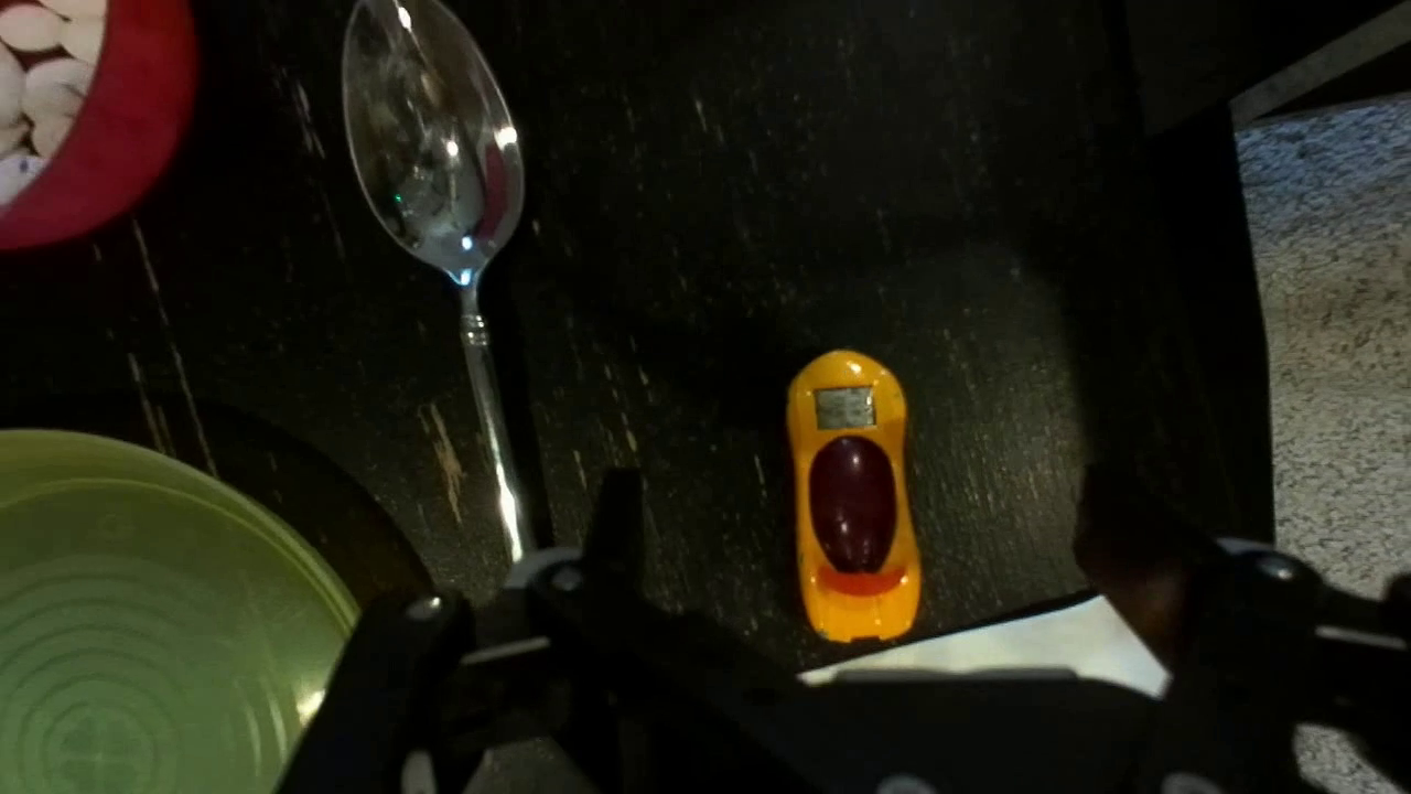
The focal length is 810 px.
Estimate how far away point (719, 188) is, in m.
0.215
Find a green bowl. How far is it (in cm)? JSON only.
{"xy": [143, 617], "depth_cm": 22.9}
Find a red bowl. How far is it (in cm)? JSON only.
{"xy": [122, 156], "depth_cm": 20.1}
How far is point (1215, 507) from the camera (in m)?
0.213
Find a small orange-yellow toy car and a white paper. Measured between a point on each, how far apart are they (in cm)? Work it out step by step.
Small orange-yellow toy car: pixel (857, 600), depth ≈ 20.0 cm
White paper: pixel (1014, 645), depth ≈ 21.7 cm
Offset across the image ≈ 4.8 cm
Depth offset = 21.7 - 20.0 = 1.7 cm
Straight-line distance = √(offset across the image² + depth offset²) = √(4.8² + 1.7²) = 5.1 cm
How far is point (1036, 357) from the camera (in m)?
0.212
